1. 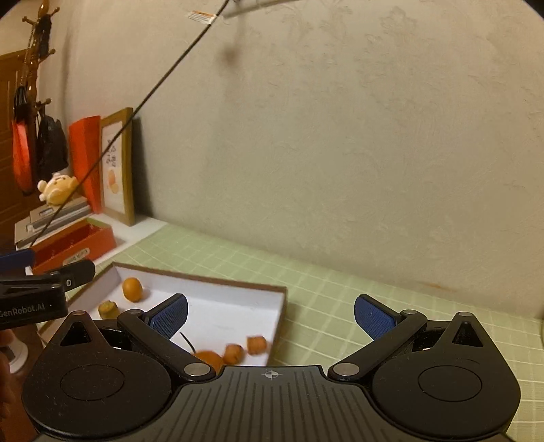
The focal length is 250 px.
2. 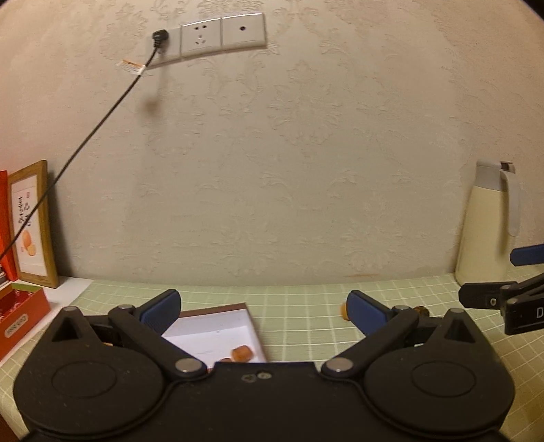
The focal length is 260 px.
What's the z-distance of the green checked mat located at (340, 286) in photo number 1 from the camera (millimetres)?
400 millimetres
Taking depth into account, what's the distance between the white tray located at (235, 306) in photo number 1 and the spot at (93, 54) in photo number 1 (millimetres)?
1107 millimetres
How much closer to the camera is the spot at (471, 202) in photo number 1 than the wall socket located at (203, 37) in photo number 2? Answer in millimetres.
119 millimetres
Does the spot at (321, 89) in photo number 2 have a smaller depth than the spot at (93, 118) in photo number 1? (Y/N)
Y
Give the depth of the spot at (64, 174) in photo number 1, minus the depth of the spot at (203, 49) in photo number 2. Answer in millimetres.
566 millimetres
